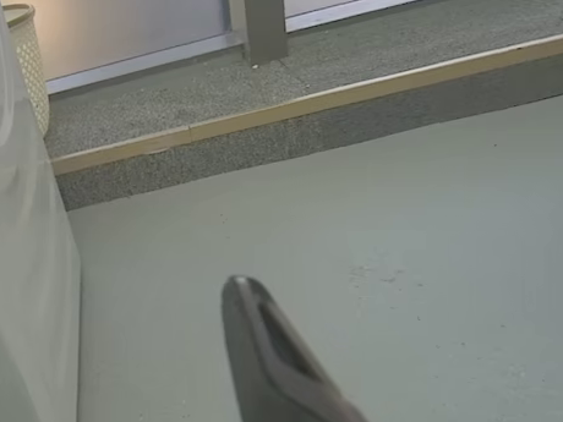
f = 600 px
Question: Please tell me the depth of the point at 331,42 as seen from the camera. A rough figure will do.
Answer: 144 centimetres

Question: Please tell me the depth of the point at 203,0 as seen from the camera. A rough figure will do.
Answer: 138 centimetres

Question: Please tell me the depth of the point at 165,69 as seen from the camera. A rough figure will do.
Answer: 141 centimetres

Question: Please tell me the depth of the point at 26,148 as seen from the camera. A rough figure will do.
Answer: 73 centimetres

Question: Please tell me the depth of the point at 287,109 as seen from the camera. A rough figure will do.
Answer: 122 centimetres

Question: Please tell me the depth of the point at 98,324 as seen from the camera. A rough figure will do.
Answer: 87 centimetres

